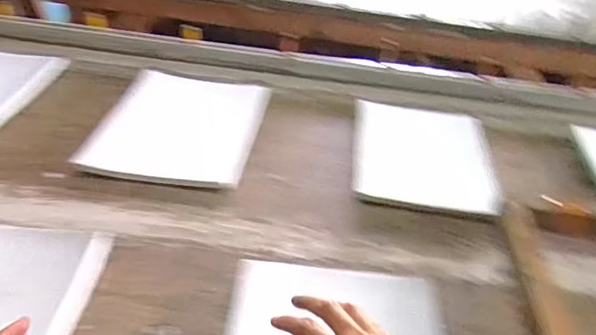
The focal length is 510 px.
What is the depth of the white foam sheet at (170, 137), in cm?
81.2
